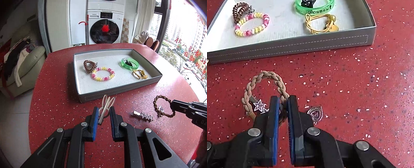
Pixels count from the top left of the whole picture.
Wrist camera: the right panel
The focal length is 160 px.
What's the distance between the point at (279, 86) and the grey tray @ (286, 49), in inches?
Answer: 3.9
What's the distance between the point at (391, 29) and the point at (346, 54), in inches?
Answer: 3.7
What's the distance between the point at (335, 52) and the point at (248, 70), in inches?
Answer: 5.3
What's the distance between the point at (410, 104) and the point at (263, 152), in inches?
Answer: 7.0
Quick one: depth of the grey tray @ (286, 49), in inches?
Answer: 8.7
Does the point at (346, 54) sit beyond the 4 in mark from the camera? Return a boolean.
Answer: True
